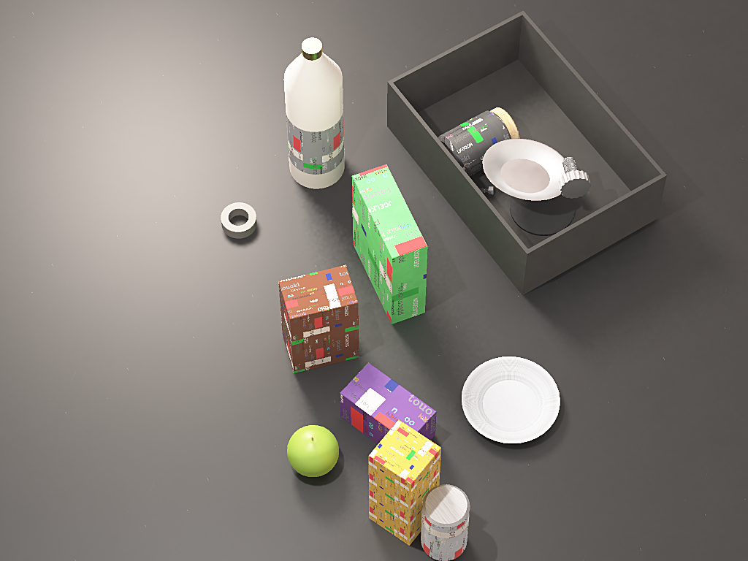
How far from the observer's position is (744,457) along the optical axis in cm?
305.3

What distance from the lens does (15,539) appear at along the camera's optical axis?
2.986 metres

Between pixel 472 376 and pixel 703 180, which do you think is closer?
pixel 472 376

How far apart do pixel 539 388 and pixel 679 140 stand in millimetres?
519

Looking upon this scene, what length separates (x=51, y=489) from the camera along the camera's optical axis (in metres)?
3.028

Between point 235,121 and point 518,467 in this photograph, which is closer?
point 518,467

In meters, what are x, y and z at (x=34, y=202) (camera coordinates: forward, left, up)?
(3.288, 0.536, 0.123)

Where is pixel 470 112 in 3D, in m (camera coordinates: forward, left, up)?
(3.375, -0.157, 0.273)

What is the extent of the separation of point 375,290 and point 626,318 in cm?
38.5

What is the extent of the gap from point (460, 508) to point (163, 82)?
95.3 centimetres

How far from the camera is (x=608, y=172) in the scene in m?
3.313

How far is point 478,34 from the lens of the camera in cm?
330.9

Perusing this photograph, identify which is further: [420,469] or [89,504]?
[89,504]

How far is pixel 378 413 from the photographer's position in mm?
3007

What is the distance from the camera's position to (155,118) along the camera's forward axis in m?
3.372

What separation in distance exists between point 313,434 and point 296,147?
1.590ft

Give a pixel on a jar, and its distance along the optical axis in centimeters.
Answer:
(478, 138), 325.5 centimeters

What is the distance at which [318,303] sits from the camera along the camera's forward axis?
9.850 feet

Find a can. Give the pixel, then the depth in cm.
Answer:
[445,522], 286.6 cm
